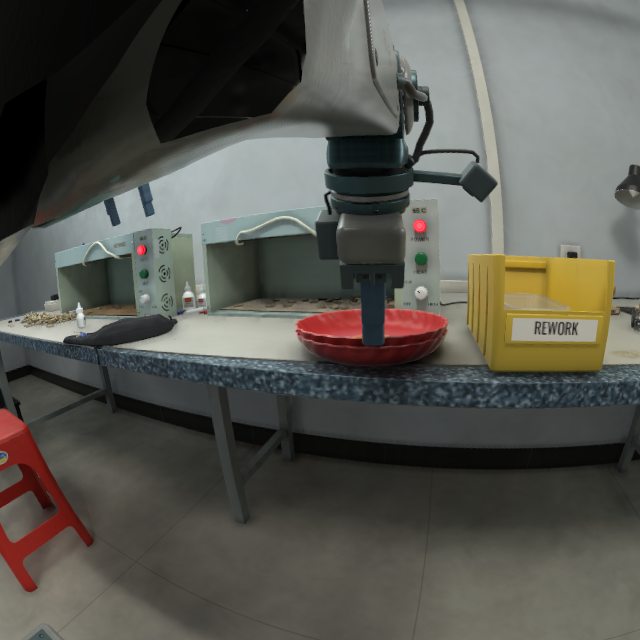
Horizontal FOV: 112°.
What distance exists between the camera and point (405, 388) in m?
0.330

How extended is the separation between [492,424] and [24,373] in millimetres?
3660

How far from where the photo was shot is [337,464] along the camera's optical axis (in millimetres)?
1266

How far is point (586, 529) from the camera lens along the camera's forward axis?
0.656m

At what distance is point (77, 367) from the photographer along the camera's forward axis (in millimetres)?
1886

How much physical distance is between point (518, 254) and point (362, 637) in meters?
1.201

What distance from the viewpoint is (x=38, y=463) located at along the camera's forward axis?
2.060ft

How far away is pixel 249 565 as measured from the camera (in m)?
0.748

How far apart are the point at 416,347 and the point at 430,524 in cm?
86.4

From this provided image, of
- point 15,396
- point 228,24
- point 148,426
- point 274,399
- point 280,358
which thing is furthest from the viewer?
point 15,396

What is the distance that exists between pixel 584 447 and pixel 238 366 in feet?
4.510

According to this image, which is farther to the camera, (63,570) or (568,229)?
(568,229)

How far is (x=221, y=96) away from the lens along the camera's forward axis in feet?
0.284

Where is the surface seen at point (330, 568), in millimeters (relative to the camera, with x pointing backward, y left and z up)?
(-740, -30, -699)

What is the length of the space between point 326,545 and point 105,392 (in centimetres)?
155.2

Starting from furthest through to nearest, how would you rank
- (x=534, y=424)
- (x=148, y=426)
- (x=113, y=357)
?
(x=148, y=426), (x=534, y=424), (x=113, y=357)

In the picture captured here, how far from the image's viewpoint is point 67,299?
909mm

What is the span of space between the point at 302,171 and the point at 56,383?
8.340 feet

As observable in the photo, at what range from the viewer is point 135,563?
0.687m

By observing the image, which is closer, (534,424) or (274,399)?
(534,424)

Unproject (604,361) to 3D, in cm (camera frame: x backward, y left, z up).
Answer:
(-30.1, -35.7, -5.2)

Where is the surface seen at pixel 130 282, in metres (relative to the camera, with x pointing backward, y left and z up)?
(-1.050, 0.687, 0.136)

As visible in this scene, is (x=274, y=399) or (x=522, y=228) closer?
(x=522, y=228)
